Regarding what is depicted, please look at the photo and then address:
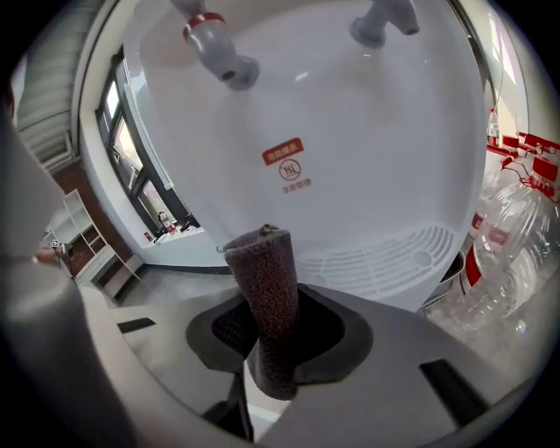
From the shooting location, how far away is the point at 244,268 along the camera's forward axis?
0.216ft

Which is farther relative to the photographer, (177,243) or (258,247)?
(177,243)

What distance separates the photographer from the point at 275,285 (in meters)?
0.067

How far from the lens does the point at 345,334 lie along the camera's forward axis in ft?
0.147

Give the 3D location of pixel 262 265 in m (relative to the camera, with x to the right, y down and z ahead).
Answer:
(-0.010, 0.023, 0.066)

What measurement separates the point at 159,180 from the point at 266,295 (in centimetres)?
148.0

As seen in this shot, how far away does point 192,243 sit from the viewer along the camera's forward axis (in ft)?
2.614

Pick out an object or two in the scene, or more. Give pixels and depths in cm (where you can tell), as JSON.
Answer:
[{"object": "cloth", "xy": [262, 280], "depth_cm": 6.6}, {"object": "drip grille", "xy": [407, 254]}, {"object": "dispenser", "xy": [375, 149]}, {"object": "red-ringed tap", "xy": [214, 48]}]

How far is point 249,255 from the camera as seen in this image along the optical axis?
0.065 meters

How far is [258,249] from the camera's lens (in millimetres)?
65

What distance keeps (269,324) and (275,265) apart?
4.1 centimetres

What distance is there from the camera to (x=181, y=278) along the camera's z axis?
107.9cm

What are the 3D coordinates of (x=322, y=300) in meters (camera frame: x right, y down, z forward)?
(0.025, 0.047, 0.070)

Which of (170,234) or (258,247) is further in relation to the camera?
(170,234)

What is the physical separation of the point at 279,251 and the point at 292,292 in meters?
0.028

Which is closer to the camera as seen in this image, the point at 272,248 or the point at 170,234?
the point at 272,248

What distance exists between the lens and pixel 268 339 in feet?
0.238
